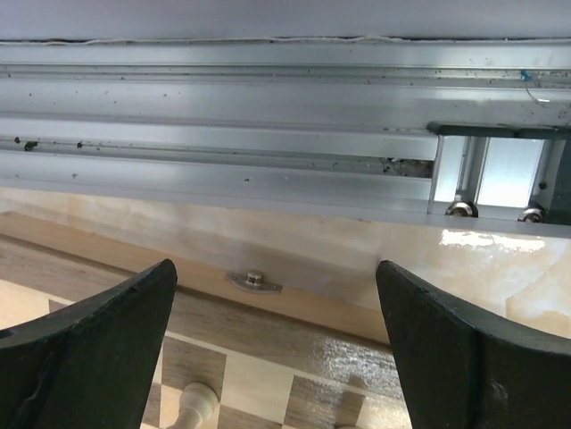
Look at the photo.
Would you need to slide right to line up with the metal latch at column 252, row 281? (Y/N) N
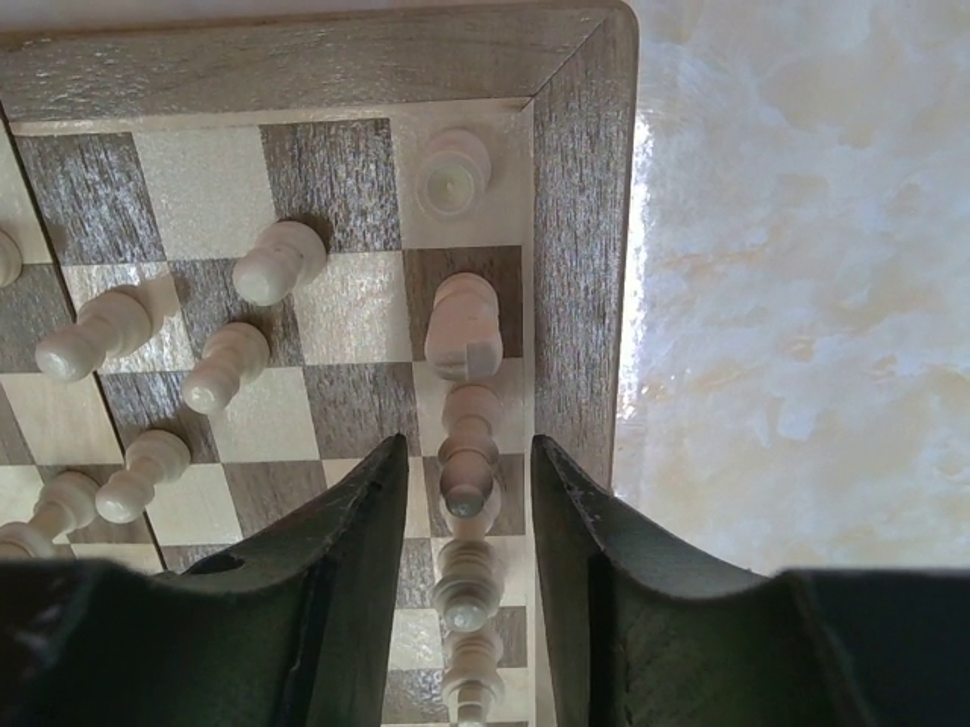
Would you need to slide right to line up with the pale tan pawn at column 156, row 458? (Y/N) N
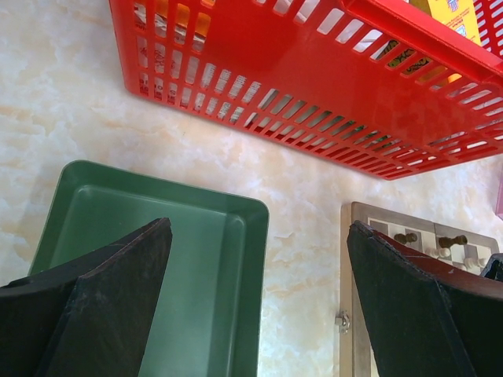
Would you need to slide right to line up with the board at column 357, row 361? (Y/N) Y
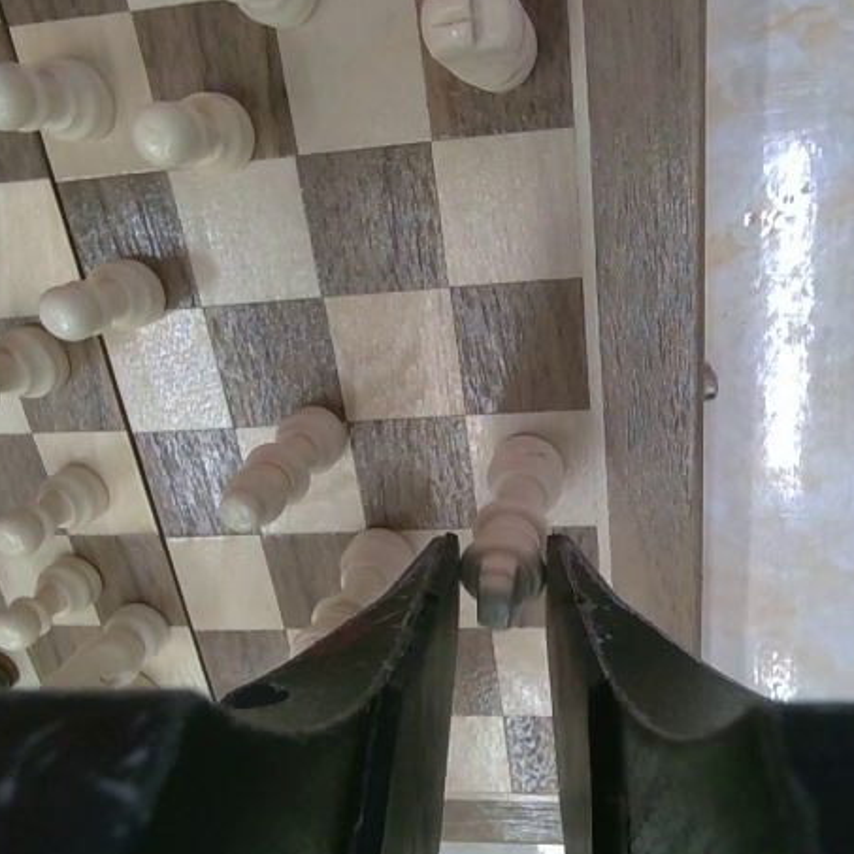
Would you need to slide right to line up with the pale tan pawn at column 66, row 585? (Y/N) N
